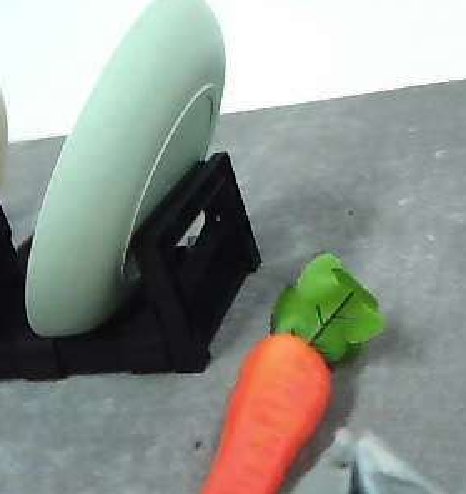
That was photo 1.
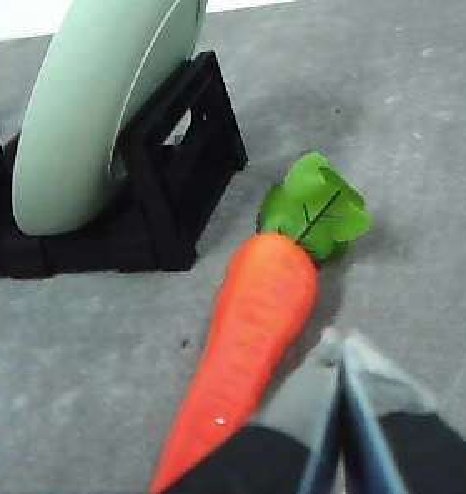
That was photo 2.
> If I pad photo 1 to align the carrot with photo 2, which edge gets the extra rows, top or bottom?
bottom
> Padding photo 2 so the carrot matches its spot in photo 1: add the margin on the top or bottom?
top
